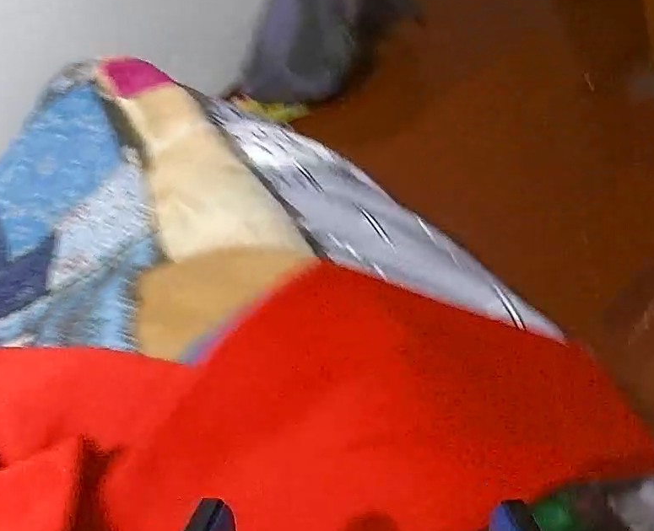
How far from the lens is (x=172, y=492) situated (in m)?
0.176

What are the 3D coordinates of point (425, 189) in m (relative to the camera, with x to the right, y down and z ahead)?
(0.184, -0.150, 0.978)

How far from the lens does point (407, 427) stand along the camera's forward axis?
16.3cm

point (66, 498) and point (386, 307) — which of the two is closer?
point (66, 498)

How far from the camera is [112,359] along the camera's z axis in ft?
0.763

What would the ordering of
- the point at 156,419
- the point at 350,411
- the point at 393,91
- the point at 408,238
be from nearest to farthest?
the point at 350,411
the point at 156,419
the point at 408,238
the point at 393,91

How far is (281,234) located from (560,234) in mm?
549

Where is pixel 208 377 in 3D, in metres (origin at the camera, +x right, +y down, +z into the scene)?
(-0.049, 0.044, 0.206)

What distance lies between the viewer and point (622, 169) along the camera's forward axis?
2.599 feet

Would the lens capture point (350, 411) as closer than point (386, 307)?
Yes

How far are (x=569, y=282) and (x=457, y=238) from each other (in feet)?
0.704

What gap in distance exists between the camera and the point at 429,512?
0.135 meters

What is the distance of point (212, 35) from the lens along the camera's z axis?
1371 millimetres

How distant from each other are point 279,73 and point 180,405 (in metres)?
1.184

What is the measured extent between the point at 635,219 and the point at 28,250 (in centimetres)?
85.4

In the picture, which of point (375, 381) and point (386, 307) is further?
point (386, 307)

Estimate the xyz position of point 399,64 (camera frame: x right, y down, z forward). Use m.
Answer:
(0.174, -0.522, 1.256)

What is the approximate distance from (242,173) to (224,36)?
1.079 meters

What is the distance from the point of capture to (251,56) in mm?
1324

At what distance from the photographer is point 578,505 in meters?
0.141

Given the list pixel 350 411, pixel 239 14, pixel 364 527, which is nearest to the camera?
pixel 364 527

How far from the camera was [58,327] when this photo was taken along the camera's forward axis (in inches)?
11.04

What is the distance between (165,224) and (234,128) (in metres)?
0.211
